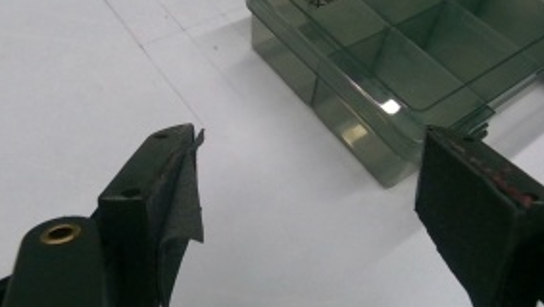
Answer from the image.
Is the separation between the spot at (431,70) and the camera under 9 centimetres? no
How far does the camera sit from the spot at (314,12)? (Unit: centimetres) 22 centimetres or so.
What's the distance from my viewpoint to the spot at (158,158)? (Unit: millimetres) 85 millimetres or so.
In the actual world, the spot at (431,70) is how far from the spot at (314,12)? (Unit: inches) ~3 inches
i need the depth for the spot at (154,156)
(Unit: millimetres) The spot at (154,156) sits about 86 millimetres away.
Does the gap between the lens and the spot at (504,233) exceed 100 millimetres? no
